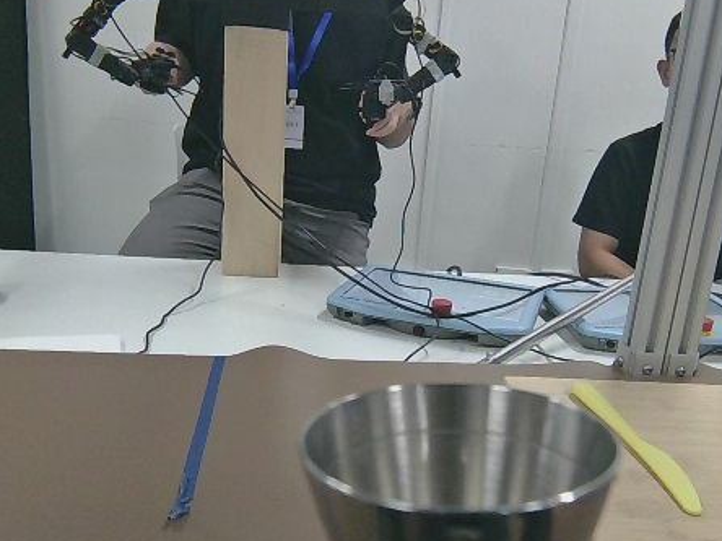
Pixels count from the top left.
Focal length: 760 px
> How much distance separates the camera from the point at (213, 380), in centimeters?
61.9
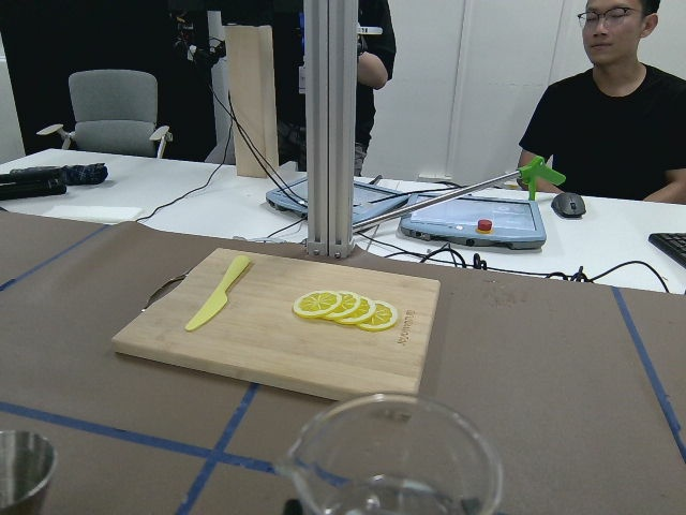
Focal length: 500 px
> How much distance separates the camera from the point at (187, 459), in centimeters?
41.8
